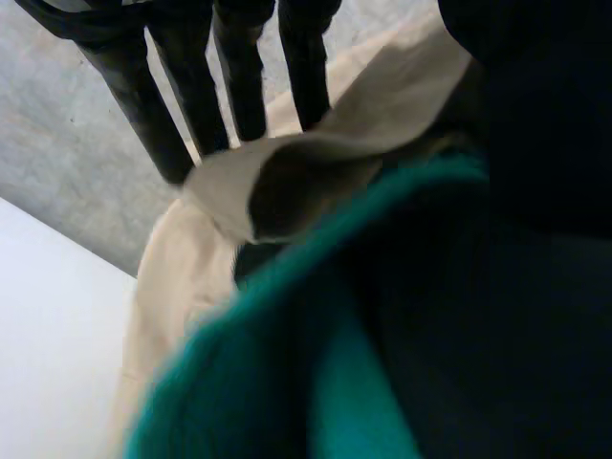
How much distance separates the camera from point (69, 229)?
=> Estimated at 44.9 cm.
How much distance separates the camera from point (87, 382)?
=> Estimated at 34.3 cm.
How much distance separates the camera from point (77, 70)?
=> Estimated at 42.2 cm.
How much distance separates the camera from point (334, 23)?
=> Estimated at 47.8 cm.
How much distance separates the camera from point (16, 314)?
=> Estimated at 35.3 cm.
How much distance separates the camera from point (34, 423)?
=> Estimated at 30.9 cm.
